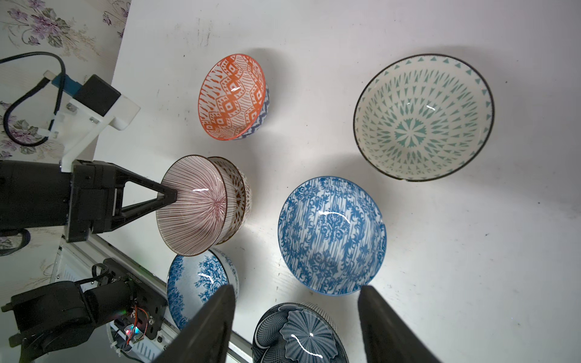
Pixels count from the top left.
- The distance from the gripper fingertips to the blue-white damask bowl @ <331, 227> is what, in centimetres?
- 17.7 cm
- The distance from the gripper fingertips to the green-lattice white bowl @ <424, 115> is what, in centimetres?
- 24.2 cm
